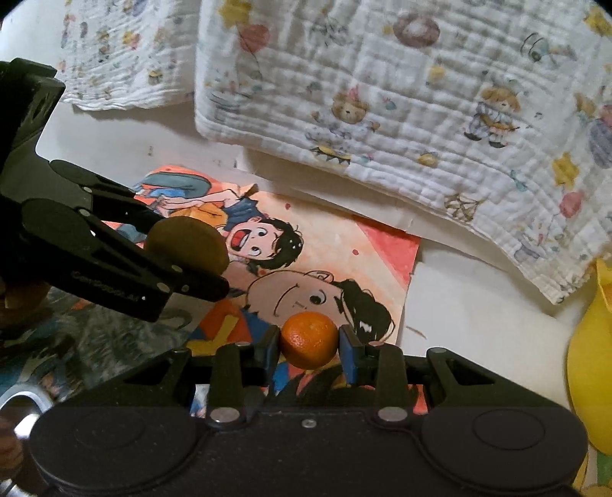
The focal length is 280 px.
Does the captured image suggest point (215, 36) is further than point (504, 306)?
No

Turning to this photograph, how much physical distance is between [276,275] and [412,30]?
24.3 centimetres

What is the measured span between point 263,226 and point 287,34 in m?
0.20

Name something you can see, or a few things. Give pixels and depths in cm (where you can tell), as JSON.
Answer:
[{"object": "small orange mandarin", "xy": [309, 338], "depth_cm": 13.5}, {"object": "kiwi", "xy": [186, 243], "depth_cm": 17.2}, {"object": "bowl wall", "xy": [589, 367]}]

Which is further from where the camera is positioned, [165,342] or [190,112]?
[190,112]

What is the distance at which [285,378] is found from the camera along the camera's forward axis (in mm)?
181

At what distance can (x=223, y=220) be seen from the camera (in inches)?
12.02

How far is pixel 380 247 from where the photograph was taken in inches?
11.49

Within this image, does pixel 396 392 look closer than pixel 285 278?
Yes

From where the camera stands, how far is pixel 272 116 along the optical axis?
222 mm

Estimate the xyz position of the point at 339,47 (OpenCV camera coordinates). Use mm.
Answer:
(24, -176, 183)

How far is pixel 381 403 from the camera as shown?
0.06m

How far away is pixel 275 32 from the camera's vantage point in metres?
0.18

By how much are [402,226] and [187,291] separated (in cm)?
20.8

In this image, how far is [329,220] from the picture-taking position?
309 mm

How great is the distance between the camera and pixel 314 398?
17.0cm

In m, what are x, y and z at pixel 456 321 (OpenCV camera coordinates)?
(0.136, 0.054, 0.237)

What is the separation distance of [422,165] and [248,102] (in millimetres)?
158
